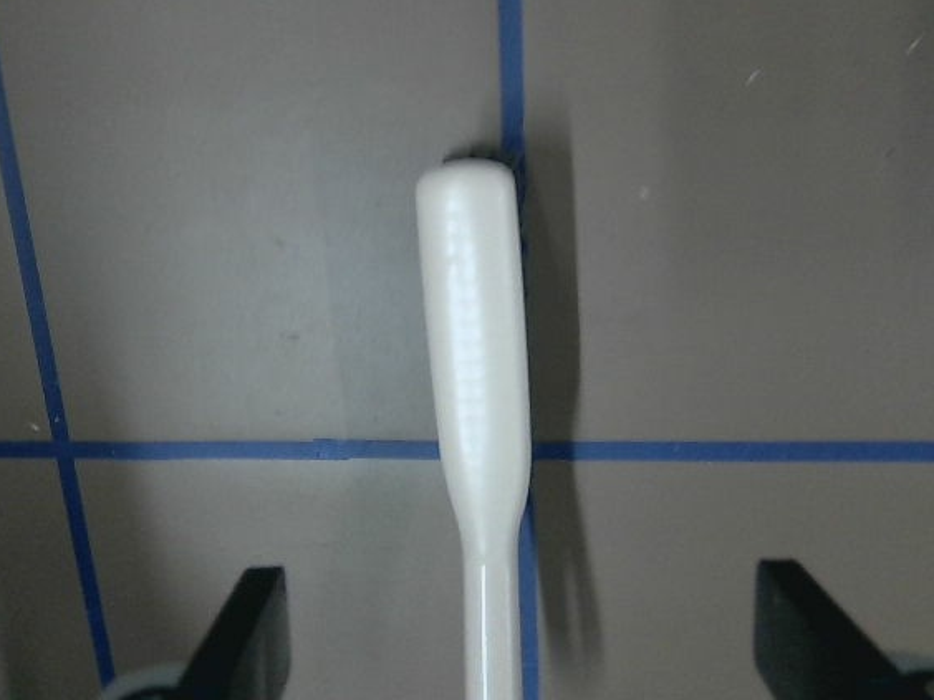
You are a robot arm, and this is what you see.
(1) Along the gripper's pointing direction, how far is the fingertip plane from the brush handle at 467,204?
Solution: Something like 5.1 inches.
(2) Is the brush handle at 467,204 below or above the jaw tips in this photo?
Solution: The brush handle at 467,204 appears above the jaw tips in the photo.
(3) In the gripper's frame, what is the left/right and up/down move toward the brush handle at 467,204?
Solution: Move the gripper 0.4 inches left and 3.2 inches up.
